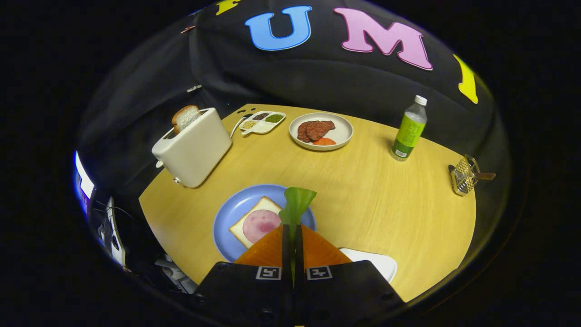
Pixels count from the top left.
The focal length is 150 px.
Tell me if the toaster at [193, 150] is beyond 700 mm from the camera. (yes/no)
No.
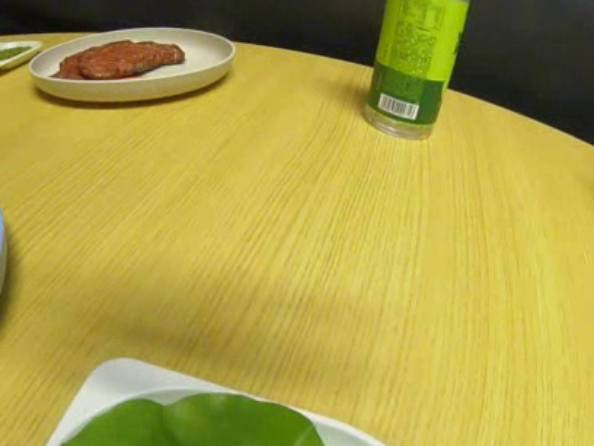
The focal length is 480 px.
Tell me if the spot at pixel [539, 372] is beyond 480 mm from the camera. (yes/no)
No.
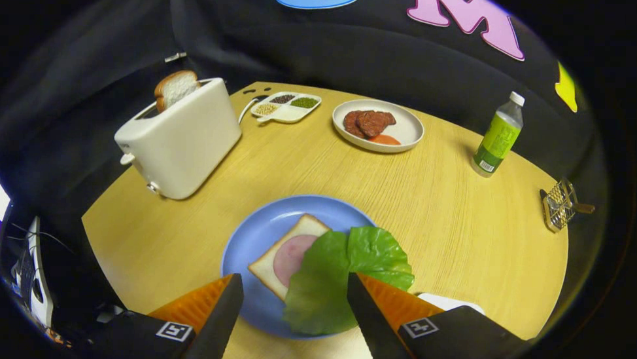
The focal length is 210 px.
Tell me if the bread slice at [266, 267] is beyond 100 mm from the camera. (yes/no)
Yes.
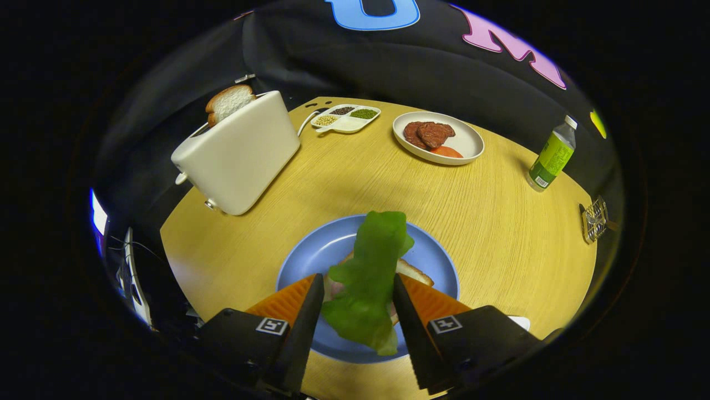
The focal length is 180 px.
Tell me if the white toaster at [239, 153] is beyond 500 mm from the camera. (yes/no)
No.
